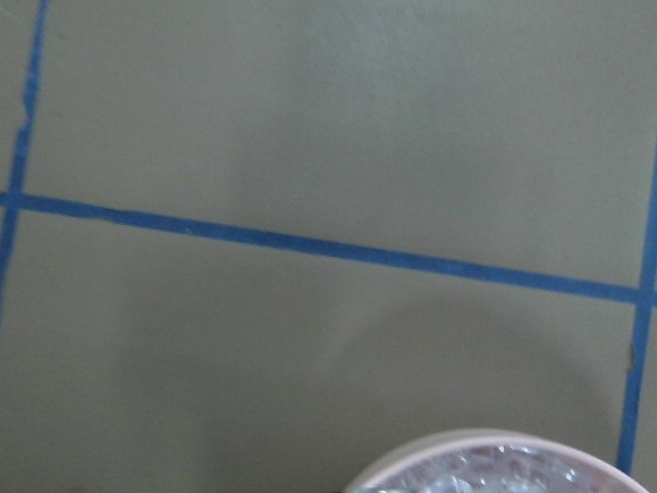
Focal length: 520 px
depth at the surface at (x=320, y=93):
0.335 m
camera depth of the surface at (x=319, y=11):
0.336 m
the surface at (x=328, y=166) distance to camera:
0.333 m
